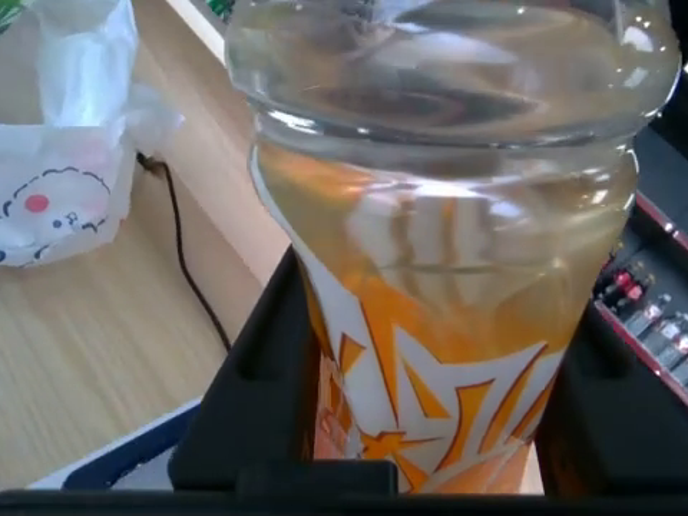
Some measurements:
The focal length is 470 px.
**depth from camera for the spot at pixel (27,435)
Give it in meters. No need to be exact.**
0.20 meters

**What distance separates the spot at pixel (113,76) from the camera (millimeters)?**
333 millimeters

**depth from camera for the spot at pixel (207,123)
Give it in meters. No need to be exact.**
0.56 meters

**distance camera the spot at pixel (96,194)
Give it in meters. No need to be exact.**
0.30 meters

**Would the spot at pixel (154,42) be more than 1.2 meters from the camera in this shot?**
no

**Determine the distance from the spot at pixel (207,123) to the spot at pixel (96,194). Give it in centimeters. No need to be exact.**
28 centimeters

